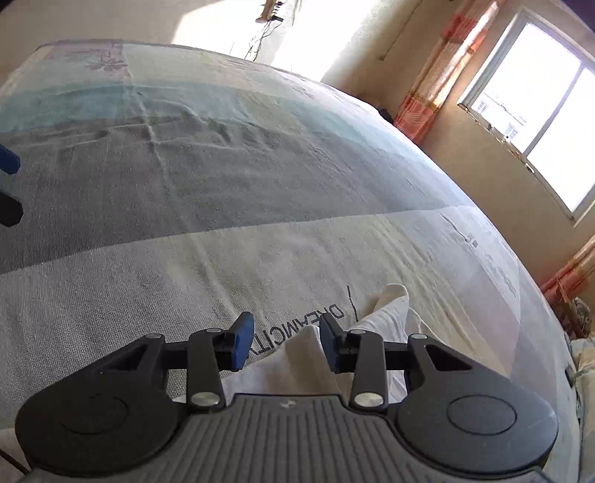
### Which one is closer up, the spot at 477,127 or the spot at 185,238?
the spot at 185,238

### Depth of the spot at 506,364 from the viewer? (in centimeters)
31.8cm

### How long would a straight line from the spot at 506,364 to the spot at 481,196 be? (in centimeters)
203.1cm

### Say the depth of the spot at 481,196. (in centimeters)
181.2cm

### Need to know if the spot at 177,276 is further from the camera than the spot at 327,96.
no

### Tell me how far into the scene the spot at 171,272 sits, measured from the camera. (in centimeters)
19.0cm

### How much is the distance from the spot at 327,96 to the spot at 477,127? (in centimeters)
167.2cm

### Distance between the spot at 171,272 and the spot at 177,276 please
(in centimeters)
0.6cm

